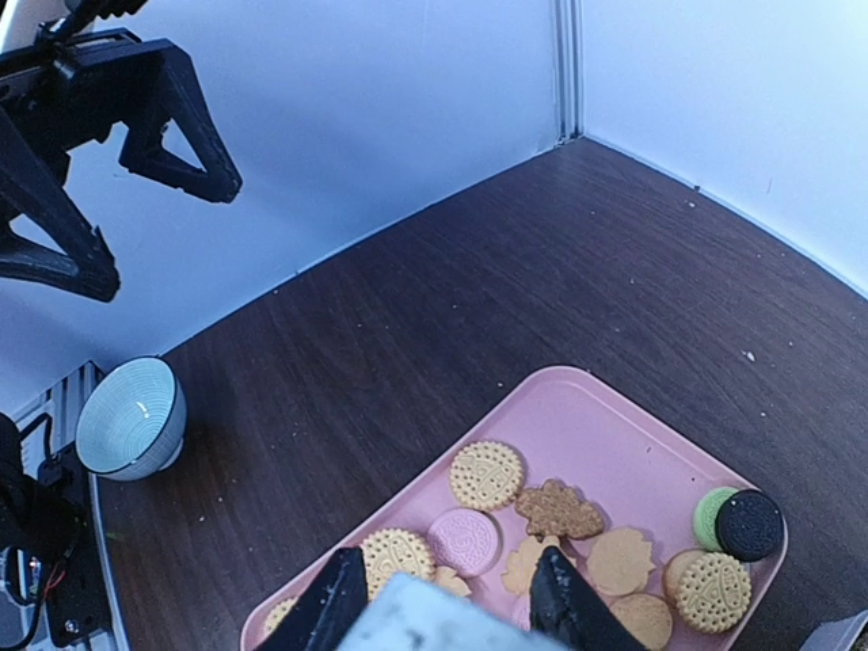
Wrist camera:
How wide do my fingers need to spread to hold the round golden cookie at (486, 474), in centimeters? 4.6 cm
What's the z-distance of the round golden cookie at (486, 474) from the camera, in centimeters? 28.2 cm
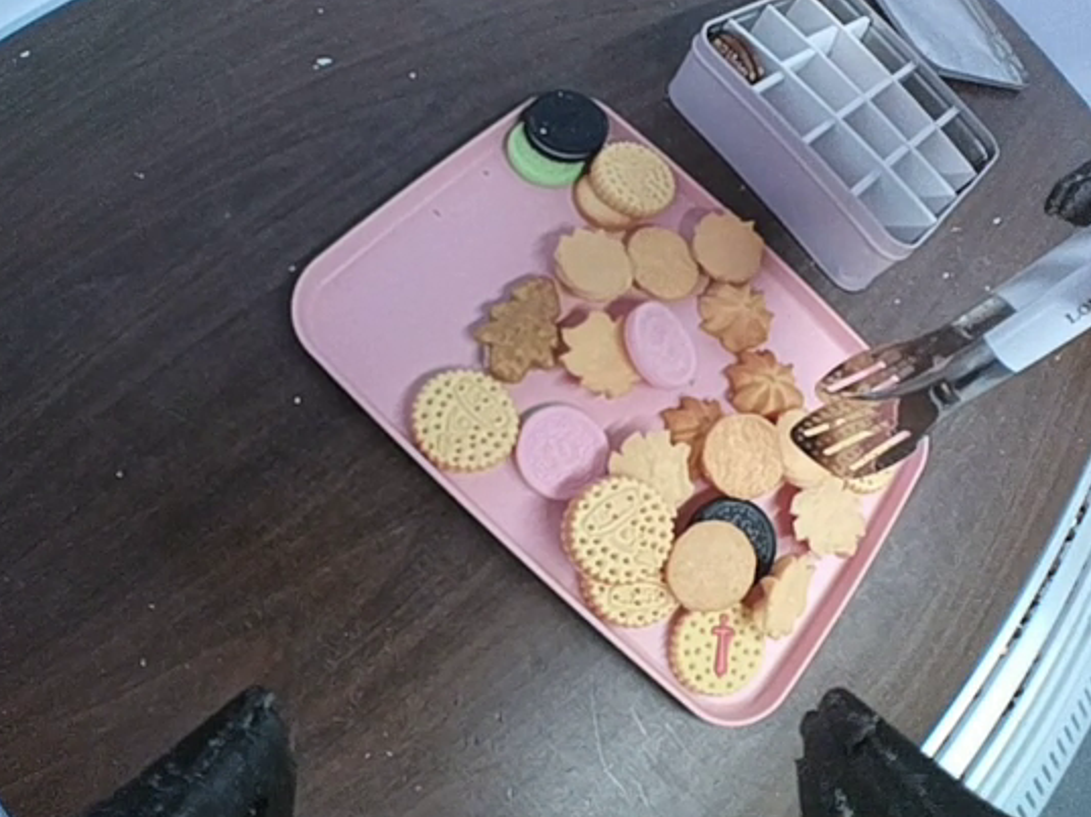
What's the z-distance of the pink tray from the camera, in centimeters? 32.3 cm
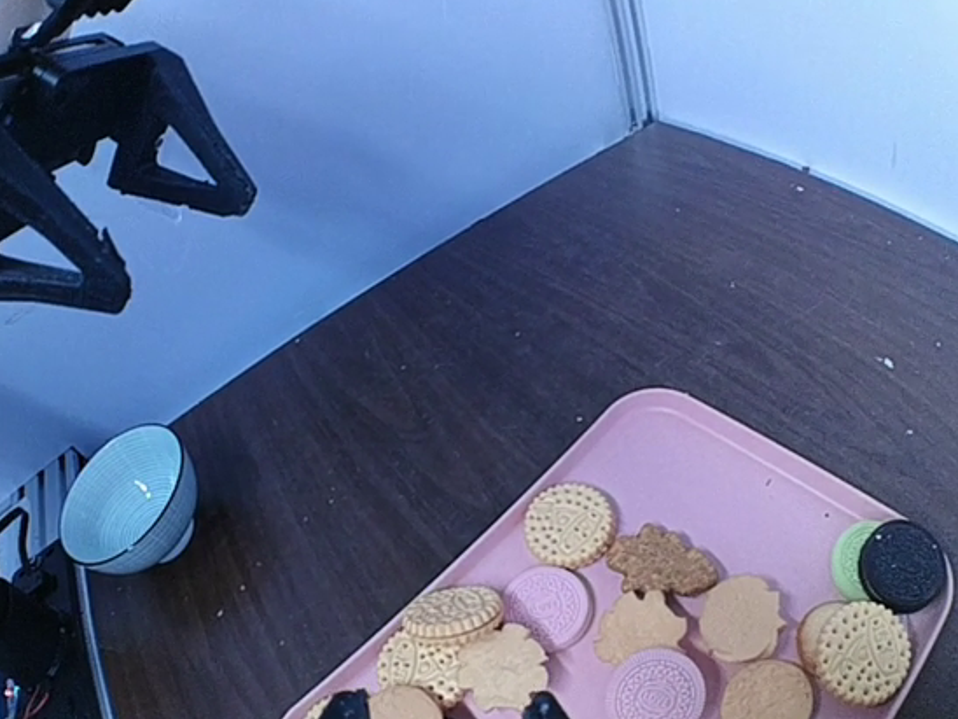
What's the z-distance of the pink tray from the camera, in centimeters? 30.9 cm
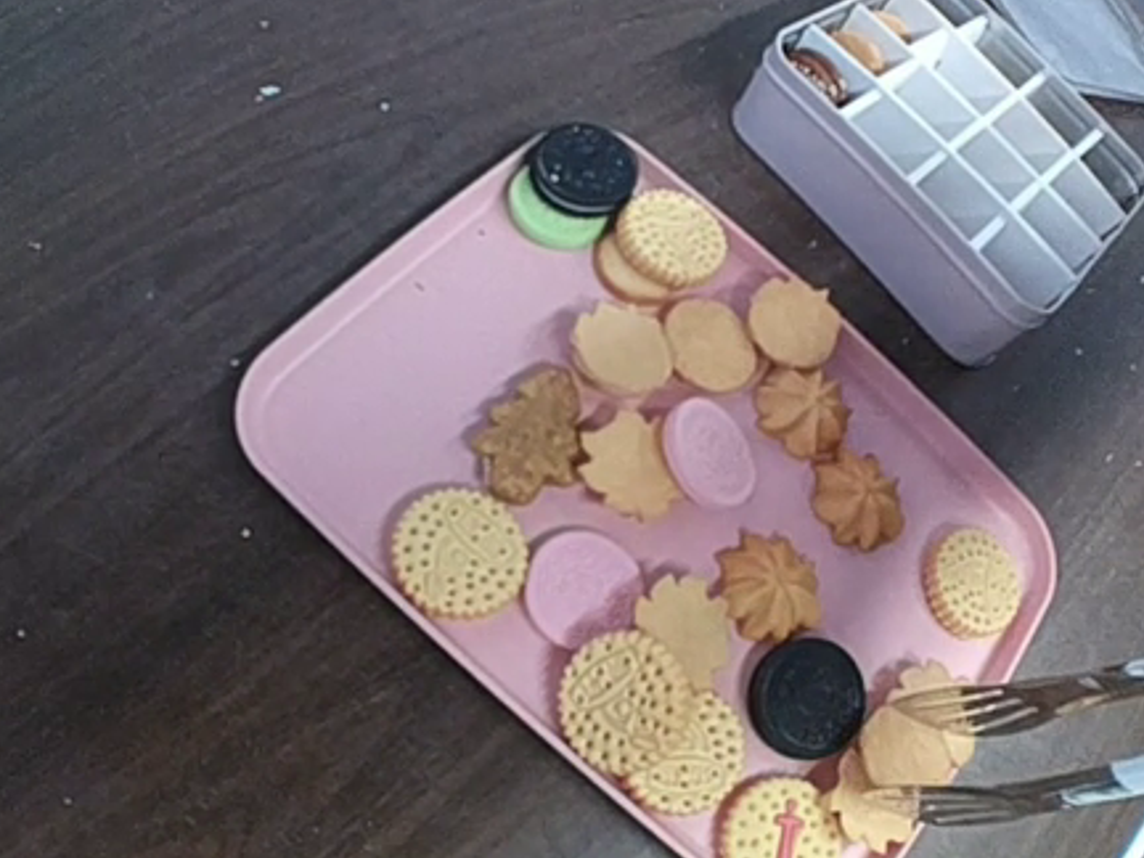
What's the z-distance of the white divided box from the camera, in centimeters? 36.9 cm
